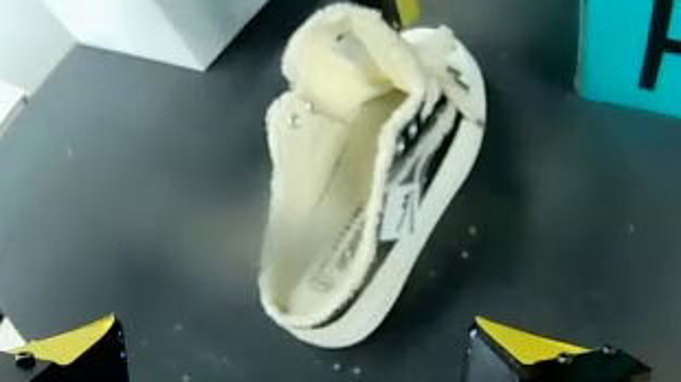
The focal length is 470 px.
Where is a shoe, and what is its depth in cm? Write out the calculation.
Location: (361, 161)
Edge pixels: (320, 345), (398, 32)
Apparent size = sqrt((398 - 320)^2 + (345 - 32)^2) = 323 px
Actual size: about 19.9 cm
Depth = focal length * actual size / apparent size = 470 * 19.9 / 323 = 29.0 cm
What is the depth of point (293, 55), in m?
0.296
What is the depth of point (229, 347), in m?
0.320
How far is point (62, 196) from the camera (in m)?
0.508
